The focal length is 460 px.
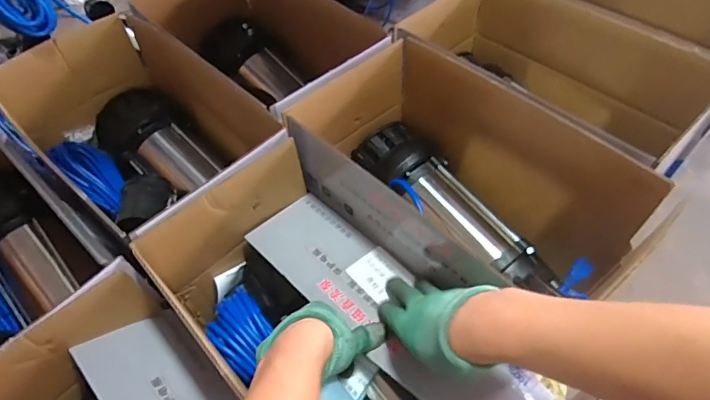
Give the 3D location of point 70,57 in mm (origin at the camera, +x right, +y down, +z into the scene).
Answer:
(-449, -224, 722)

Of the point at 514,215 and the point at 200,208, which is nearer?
the point at 200,208

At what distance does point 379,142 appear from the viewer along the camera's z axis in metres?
0.720

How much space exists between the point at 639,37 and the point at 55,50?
86.6 centimetres

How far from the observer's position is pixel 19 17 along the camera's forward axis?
63.5 centimetres

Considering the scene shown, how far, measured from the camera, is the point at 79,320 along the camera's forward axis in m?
0.453

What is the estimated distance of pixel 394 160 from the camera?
0.703m

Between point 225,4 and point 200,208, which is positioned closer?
point 200,208

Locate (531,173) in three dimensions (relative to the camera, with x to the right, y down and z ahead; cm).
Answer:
(25.4, -3.9, 66.0)

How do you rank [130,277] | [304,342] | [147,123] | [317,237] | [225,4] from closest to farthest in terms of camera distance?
1. [304,342]
2. [130,277]
3. [317,237]
4. [147,123]
5. [225,4]

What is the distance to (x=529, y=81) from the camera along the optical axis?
82.4 centimetres

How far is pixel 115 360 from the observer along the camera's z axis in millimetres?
474

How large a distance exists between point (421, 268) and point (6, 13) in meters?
0.651

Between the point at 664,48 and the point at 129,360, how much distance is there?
782mm

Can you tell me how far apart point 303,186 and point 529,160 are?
12.61 inches

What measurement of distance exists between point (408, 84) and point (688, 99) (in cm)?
39.5

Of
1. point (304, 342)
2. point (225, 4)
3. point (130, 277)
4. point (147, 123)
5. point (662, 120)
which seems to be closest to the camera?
point (304, 342)

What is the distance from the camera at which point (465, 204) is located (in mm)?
669

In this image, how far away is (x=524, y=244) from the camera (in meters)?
0.622

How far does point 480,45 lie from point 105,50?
65.7 cm

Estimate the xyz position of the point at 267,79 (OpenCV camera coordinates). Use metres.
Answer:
(-0.164, -0.225, 0.858)

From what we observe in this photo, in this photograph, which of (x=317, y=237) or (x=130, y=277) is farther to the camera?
(x=317, y=237)

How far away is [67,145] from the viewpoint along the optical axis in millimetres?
725
